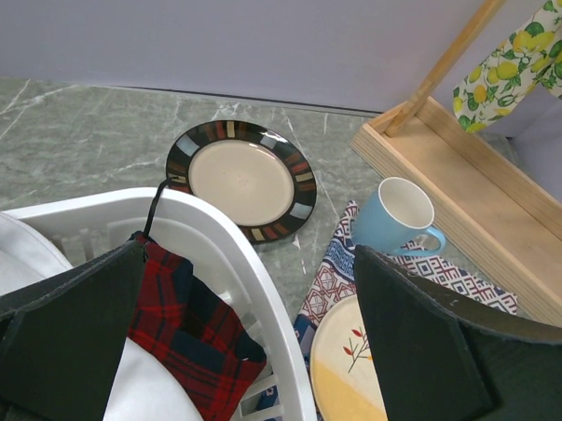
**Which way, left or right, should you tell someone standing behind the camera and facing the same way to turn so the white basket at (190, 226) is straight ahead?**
left

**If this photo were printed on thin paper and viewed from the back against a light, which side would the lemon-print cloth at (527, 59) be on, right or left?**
left

